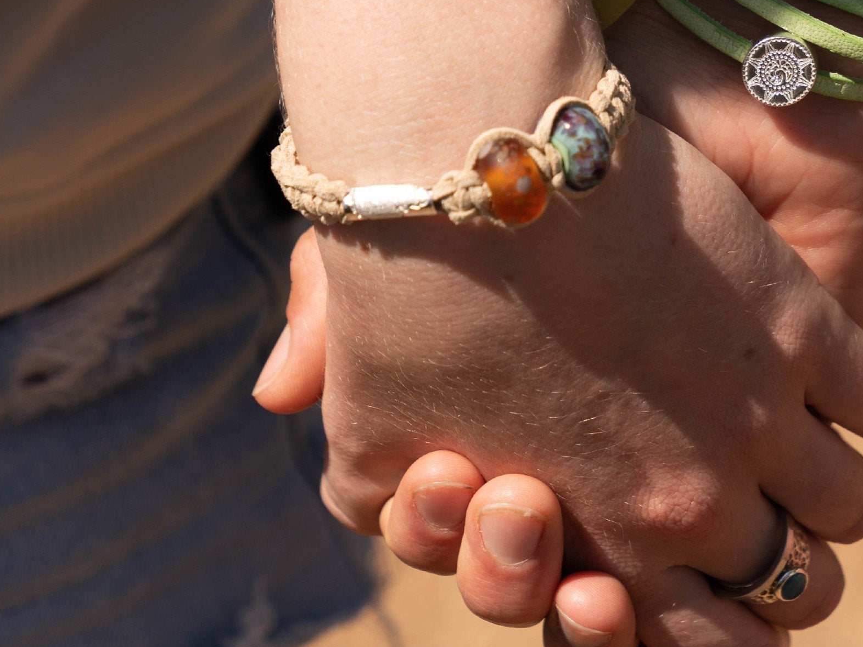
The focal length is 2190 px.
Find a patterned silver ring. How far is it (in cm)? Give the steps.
Pixel: (778, 572)
Edges: (733, 601), (808, 541)
Span in the image = √((808 - 733)² + (601 - 541)²) = 96 px
True span ≈ 1.9 cm
Depth = focal length · true span / span in the image = 2190 · 1.9 / 96 = 43.3 cm
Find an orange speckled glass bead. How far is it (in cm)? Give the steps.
Pixel: (511, 181)
Edges: (493, 140), (530, 222)
Span in the image = √((530 - 493)² + (222 - 140)²) = 90 px
True span ≈ 1.5 cm
Depth = focal length · true span / span in the image = 2190 · 1.5 / 90 = 36.5 cm
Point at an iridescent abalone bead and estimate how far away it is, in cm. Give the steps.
Pixel: (581, 147)
Edges: (571, 105), (591, 187)
Span in the image = √((591 - 571)² + (187 - 105)²) = 84 px
True span ≈ 1.4 cm
Depth = focal length · true span / span in the image = 2190 · 1.4 / 84 = 36.5 cm
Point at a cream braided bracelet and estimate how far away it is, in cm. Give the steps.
Pixel: (486, 171)
Edges: (296, 208), (631, 126)
Span in the image = √((631 - 296)² + (208 - 126)²) = 345 px
True span ≈ 5.7 cm
Depth = focal length · true span / span in the image = 2190 · 5.7 / 345 = 36.2 cm
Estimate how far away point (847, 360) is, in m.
0.42
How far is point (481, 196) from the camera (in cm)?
35.6
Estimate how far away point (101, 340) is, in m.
0.47
